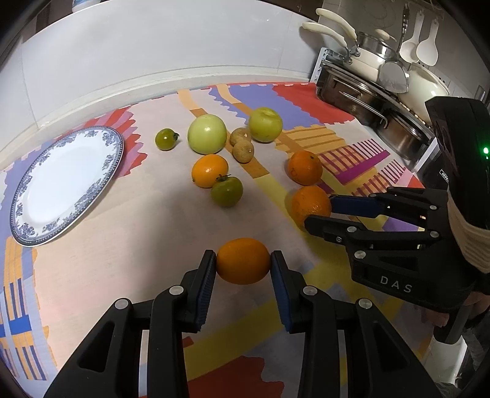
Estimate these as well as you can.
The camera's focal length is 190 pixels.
Dragging both straight at the camera, does the greenish tomato @ (227, 191) reach it after the orange @ (242, 260)?
=> yes
If you set aside whichever of the orange @ (242, 260) and the greenish tomato @ (227, 191) is farther from the camera, is the greenish tomato @ (227, 191) what remains?
=> no
